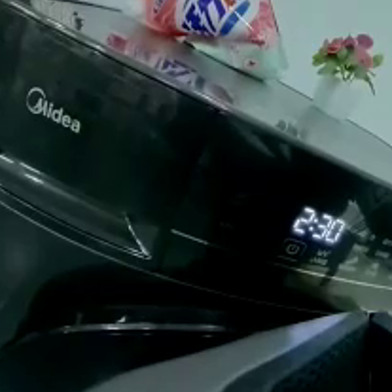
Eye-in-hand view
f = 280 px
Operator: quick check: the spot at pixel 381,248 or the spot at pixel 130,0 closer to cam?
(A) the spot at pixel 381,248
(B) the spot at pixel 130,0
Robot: (A) the spot at pixel 381,248
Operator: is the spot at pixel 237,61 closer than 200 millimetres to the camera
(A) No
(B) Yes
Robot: (A) No
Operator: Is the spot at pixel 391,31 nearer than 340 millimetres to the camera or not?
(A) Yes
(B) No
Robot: (B) No
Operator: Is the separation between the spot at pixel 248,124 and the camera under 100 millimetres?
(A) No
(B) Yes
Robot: (A) No
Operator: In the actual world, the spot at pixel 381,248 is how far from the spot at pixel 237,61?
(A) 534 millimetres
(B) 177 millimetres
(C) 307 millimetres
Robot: (C) 307 millimetres
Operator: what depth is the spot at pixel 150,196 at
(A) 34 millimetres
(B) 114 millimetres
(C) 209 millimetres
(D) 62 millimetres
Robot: (C) 209 millimetres
